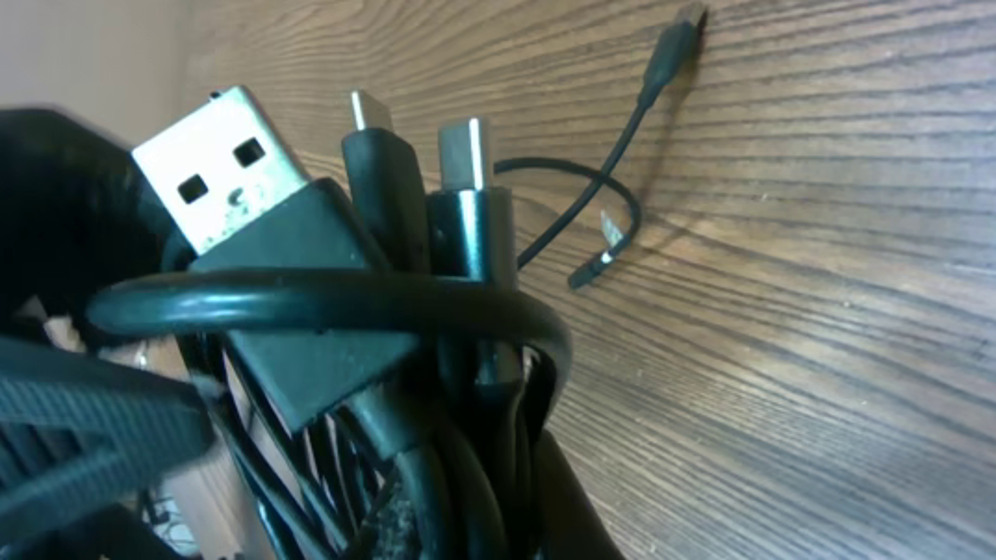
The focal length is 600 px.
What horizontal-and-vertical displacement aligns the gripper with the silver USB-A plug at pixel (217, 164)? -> Correction is 4.1 centimeters to the left and 4.5 centimeters up.
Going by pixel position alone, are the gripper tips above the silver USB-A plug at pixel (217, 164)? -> No.
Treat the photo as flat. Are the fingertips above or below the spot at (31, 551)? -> The fingertips appear above the spot at (31, 551) in the photo.
